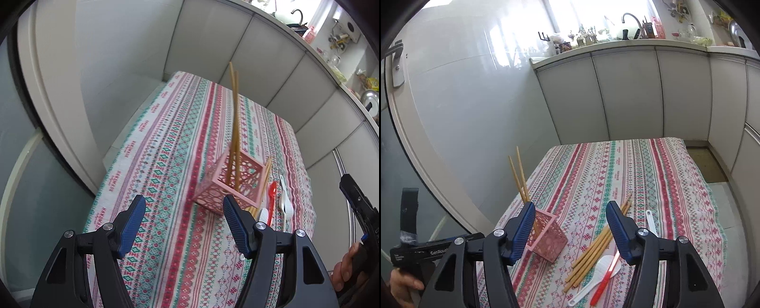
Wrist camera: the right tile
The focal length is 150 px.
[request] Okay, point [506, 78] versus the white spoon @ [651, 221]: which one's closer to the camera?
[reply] the white spoon @ [651, 221]
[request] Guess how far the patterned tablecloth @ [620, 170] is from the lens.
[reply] 44.6 centimeters
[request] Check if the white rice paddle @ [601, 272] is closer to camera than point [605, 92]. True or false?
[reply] true
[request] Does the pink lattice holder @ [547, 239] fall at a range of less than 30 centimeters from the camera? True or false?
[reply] true
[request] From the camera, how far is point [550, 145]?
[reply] 105.2 centimeters
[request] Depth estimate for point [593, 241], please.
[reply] 28.5 centimeters
